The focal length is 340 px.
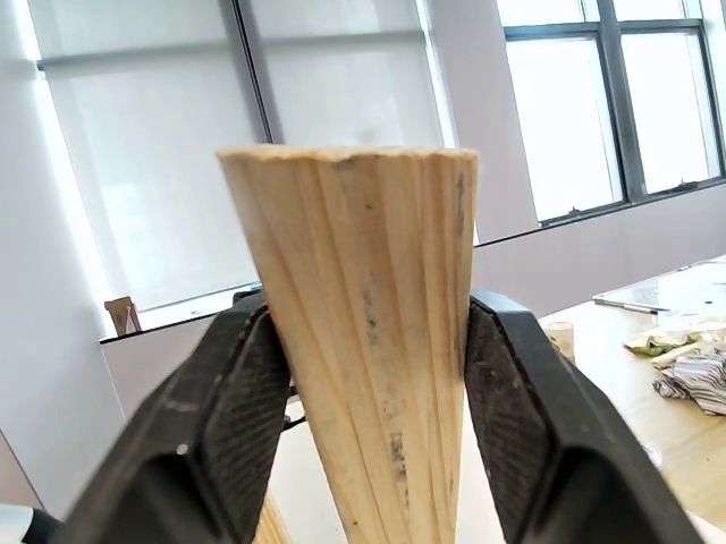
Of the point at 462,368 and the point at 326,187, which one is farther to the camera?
the point at 462,368

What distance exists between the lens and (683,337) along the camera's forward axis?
2.585 feet

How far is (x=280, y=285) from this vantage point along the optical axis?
0.067 metres

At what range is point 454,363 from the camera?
0.079 meters

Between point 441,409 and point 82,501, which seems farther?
point 441,409

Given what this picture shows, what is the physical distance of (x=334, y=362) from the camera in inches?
2.88

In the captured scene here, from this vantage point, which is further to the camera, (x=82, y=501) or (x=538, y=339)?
(x=538, y=339)

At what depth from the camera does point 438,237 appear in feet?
0.223

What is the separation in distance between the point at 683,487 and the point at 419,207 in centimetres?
63.4

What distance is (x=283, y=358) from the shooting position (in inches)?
3.13

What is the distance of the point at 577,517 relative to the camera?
0.052 m

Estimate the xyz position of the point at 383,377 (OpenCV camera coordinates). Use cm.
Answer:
(0.3, 2.1, 7.6)

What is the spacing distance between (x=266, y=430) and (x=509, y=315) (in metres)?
0.056

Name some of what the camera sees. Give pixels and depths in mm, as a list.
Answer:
- held leg (357, 249): 65 mm

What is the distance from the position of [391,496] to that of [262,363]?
1.97 inches

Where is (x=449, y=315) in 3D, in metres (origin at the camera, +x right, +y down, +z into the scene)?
(0.017, 0.007, 0.075)

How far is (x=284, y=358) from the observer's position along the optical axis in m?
0.080

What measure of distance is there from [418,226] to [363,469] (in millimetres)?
60
